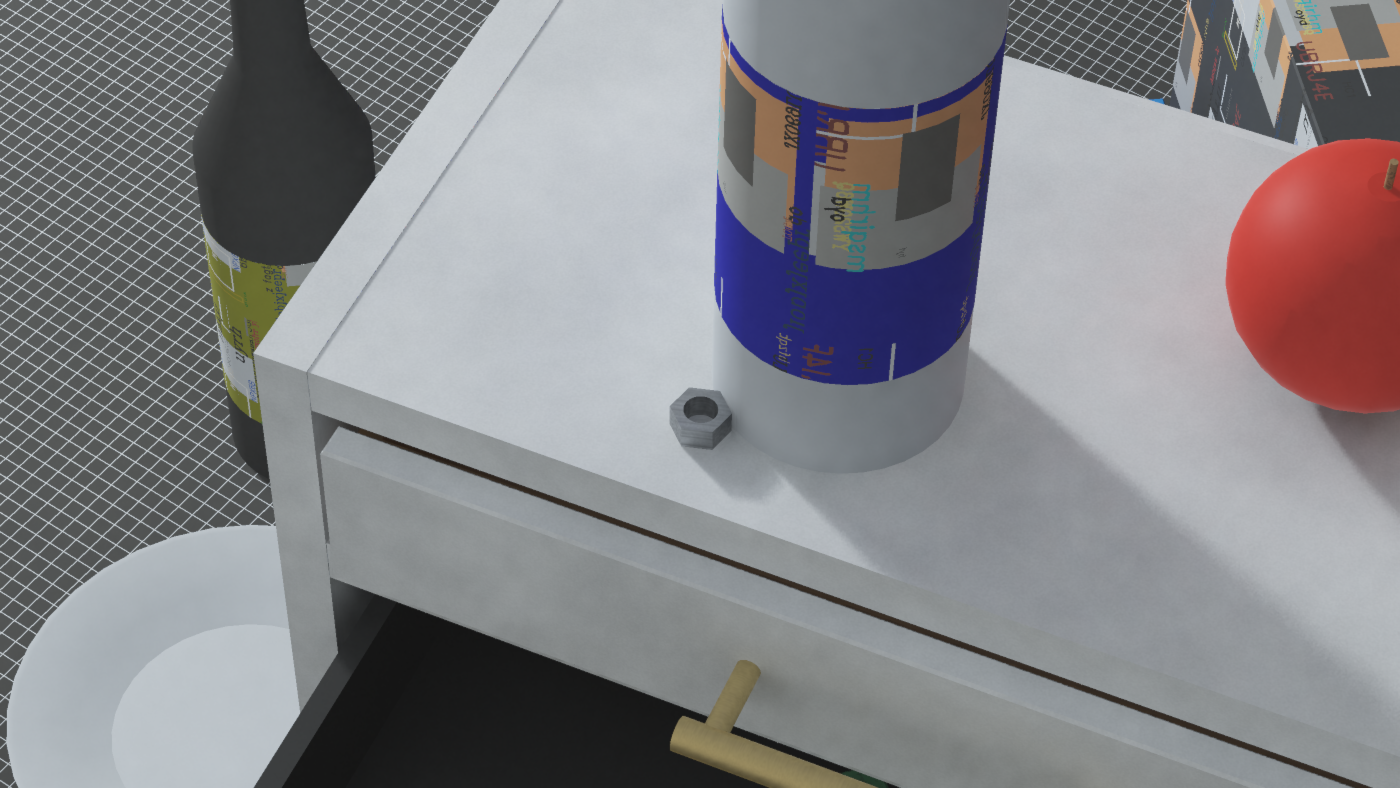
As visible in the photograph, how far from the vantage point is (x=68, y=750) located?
4.663ft

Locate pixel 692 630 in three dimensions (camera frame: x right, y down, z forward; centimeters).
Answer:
(-0.2, 7.0, 99.4)

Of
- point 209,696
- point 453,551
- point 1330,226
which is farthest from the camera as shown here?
point 209,696

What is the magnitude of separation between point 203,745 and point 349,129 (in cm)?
27.2

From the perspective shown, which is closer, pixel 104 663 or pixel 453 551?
pixel 453 551

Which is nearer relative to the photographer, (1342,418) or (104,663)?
(1342,418)

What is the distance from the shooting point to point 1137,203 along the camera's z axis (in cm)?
105.3

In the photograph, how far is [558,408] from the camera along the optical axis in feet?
3.261

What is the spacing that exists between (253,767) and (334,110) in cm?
28.2

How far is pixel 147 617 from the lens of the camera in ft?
4.818

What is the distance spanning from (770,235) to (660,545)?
4.66 inches

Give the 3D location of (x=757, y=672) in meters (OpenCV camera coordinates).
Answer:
(0.017, 0.083, 0.993)

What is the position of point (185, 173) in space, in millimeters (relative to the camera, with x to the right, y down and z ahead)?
(-255, -109, 1658)

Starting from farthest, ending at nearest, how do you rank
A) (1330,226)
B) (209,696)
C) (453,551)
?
(209,696) → (453,551) → (1330,226)

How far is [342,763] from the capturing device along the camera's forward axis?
1.090 m

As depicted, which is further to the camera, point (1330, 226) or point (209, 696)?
point (209, 696)

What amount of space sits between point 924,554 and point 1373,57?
411mm

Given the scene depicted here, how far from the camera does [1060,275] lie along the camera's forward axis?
3.386ft

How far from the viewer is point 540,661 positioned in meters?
1.136

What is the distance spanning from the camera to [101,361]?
1.578 m

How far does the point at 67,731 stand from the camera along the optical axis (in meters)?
1.428

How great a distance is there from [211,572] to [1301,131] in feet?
1.716

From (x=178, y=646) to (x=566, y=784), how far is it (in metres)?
0.408
